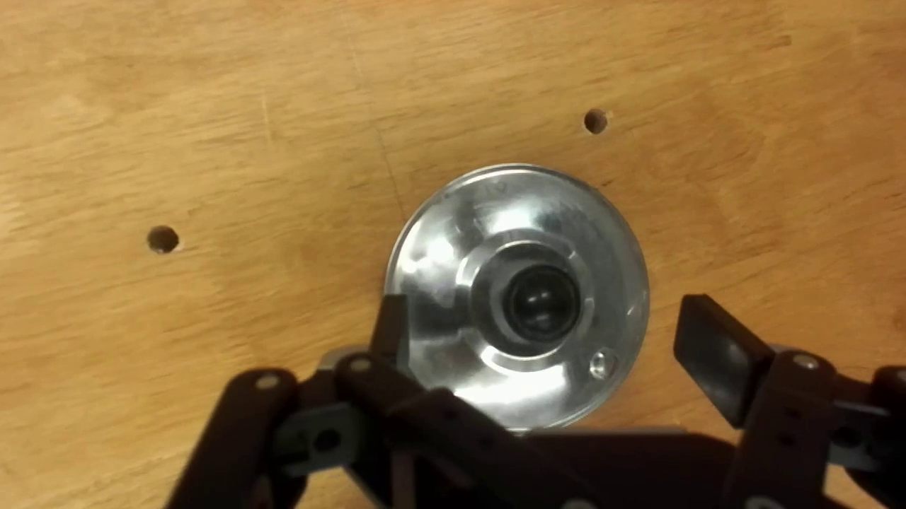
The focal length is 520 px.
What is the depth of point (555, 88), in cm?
19.7
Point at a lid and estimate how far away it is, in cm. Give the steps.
Position in the image: (524, 283)
Edges: (402, 232), (638, 352)
Span in pixels = √((638 - 402)² + (352 - 232)²) = 265 px
True span ≈ 9.9 cm
Distance from the camera = focal length × true span / span in pixels = 520 × 9.9 / 265 = 19.4 cm
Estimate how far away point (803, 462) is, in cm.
7.9
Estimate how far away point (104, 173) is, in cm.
17.6
